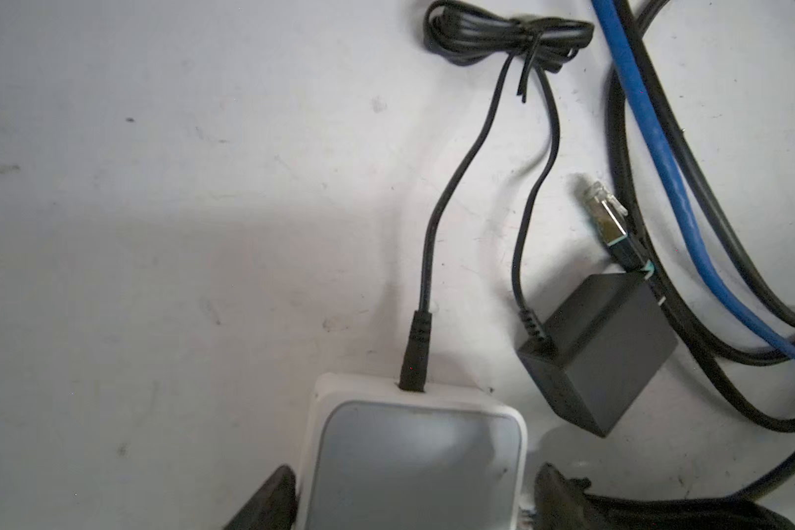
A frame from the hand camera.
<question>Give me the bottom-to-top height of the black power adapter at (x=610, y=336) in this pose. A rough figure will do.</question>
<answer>25 millimetres</answer>
